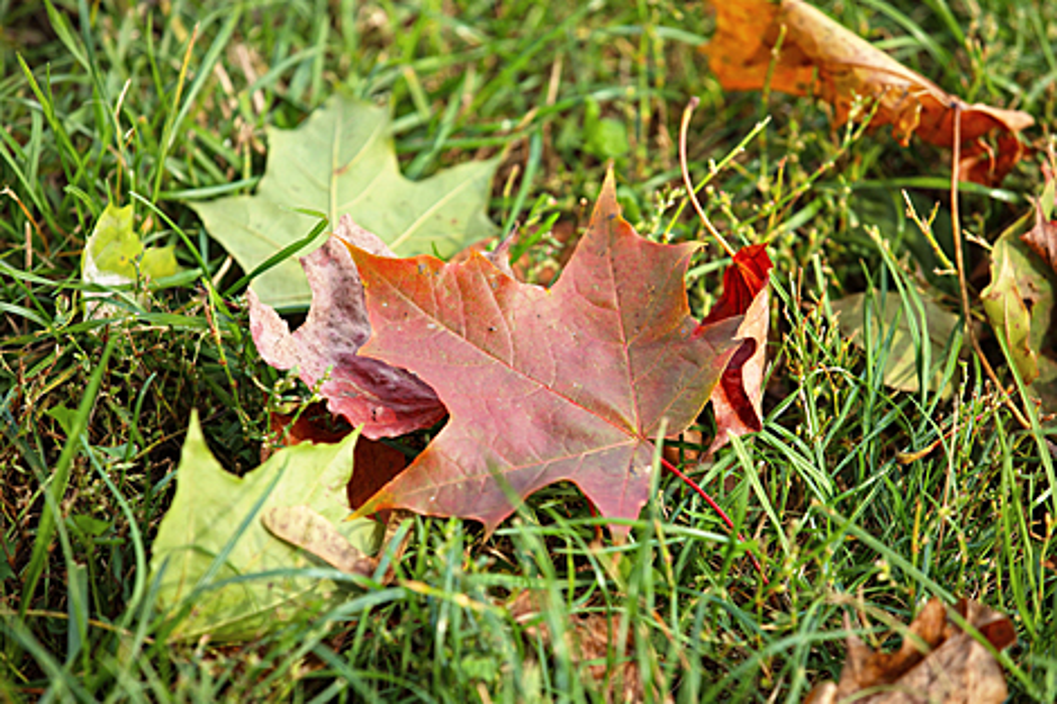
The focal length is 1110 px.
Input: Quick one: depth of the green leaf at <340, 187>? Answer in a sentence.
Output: From the viewpoint of this photo, the green leaf at <340, 187> is 35.5cm away.
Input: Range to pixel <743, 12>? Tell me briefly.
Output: Pixel <743, 12> has a depth from the camera of 37.3cm.
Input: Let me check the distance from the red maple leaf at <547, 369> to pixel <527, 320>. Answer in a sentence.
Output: The 3D distance between the red maple leaf at <547, 369> and pixel <527, 320> comes to 1.4cm.
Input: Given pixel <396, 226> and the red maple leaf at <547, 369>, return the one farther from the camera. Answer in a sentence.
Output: Of pixel <396, 226> and the red maple leaf at <547, 369>, the more distant from the viewpoint is pixel <396, 226>.
